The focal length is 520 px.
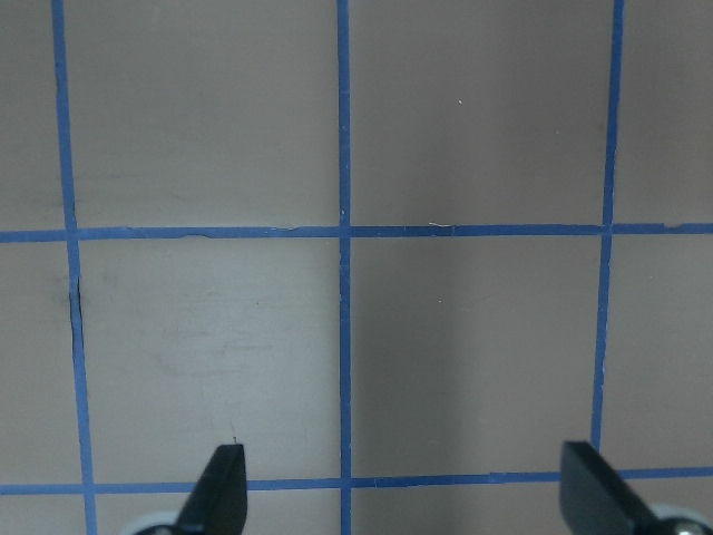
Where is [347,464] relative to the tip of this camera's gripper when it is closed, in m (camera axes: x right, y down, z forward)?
(-0.026, 0.129, 0.329)

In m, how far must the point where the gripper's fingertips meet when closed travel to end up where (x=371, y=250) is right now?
0.316

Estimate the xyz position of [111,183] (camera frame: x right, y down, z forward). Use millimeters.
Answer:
(-219, -73, 453)

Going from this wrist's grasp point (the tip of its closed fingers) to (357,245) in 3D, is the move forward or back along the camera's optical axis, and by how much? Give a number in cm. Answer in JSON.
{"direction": "forward", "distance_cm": 30.7}

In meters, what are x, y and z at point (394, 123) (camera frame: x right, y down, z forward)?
(0.030, -0.127, 0.457)

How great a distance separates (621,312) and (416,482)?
25.2 centimetres

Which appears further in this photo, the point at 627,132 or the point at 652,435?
the point at 652,435

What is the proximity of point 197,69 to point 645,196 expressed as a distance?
417mm

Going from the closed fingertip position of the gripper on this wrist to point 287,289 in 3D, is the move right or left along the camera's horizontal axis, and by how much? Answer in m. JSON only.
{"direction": "left", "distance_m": 0.079}

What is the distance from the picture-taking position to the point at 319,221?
463mm

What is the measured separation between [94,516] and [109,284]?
0.224 m

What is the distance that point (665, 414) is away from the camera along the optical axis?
19.55 inches

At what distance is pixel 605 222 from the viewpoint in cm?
47.4

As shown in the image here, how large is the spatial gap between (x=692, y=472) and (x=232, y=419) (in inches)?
17.74

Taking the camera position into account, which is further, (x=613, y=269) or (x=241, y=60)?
(x=613, y=269)

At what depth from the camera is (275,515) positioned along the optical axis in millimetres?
493

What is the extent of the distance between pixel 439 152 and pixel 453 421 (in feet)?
0.826

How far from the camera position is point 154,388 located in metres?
0.474

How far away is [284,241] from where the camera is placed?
0.464 metres

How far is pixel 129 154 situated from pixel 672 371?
0.540 m

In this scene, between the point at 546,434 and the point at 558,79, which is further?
the point at 546,434

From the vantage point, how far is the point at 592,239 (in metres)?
0.475

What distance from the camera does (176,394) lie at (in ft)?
1.560

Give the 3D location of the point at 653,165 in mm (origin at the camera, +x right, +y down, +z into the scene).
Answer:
(267, -92, 470)

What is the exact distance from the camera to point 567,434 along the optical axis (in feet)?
1.623
